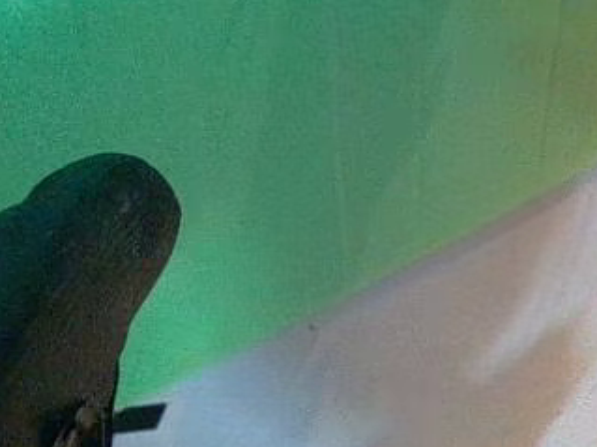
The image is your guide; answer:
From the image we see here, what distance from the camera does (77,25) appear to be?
22.0 cm

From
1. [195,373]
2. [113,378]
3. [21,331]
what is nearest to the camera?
[21,331]

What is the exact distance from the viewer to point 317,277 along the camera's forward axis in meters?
0.356

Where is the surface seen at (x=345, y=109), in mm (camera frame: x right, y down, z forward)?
(18, -45, 297)

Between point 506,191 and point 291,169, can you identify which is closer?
point 291,169

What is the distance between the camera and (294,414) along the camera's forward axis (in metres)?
0.425

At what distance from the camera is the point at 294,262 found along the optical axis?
1.115 ft

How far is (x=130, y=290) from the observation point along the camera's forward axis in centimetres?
8.8

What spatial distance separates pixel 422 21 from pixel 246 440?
0.793ft

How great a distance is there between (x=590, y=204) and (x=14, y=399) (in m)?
0.447

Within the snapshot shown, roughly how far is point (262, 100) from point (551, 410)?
52.0 centimetres

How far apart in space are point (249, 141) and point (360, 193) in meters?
0.072

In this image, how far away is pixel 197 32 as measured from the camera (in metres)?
0.242

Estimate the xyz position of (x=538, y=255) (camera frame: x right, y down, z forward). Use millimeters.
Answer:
(147, 19, 466)

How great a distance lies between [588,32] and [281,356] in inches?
8.48

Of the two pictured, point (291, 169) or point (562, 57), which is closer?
point (291, 169)

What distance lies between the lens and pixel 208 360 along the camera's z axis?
351mm

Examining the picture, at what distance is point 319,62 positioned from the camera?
0.275 meters

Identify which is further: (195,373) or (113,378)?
(195,373)

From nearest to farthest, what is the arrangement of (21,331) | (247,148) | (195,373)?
1. (21,331)
2. (247,148)
3. (195,373)

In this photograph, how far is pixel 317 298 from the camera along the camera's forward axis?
36.7cm

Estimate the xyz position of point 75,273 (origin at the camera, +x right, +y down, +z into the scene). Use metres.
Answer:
(-0.021, 0.005, 0.075)

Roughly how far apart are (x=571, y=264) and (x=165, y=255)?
1.468 feet
